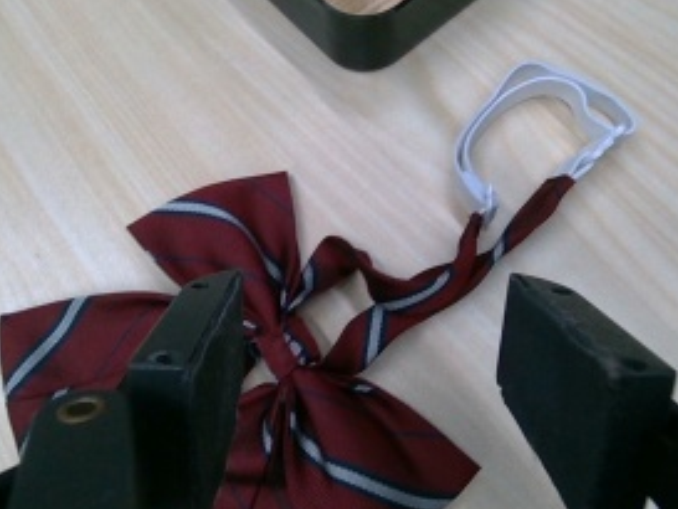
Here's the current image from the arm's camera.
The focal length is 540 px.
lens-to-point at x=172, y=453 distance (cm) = 7
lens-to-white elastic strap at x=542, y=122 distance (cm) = 20
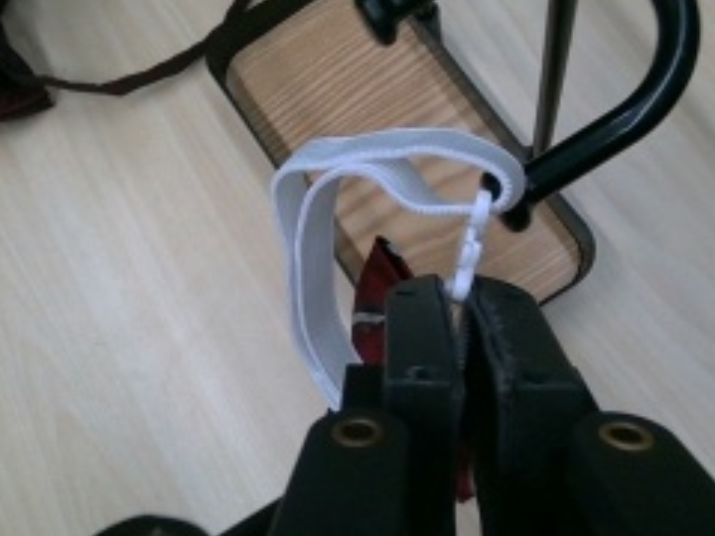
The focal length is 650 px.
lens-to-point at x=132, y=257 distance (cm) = 34
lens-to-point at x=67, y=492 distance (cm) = 32
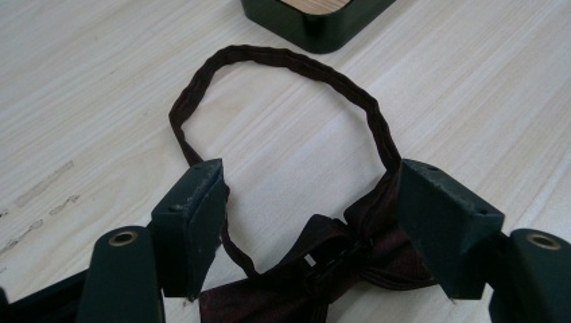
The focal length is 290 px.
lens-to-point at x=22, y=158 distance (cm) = 19
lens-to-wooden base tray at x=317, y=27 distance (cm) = 18
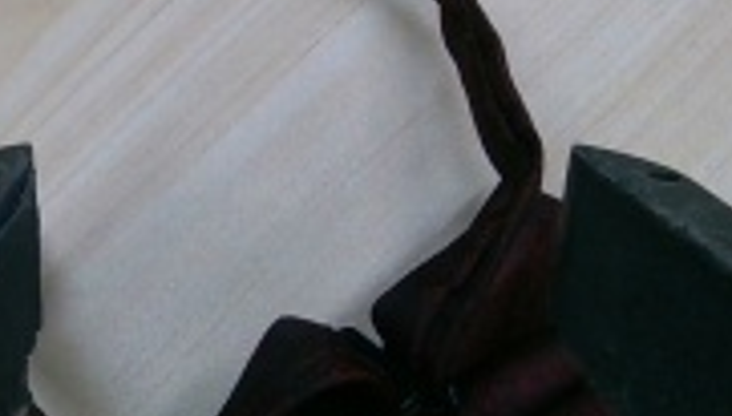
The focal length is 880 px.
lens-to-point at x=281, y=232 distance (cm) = 16
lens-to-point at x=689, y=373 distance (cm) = 8
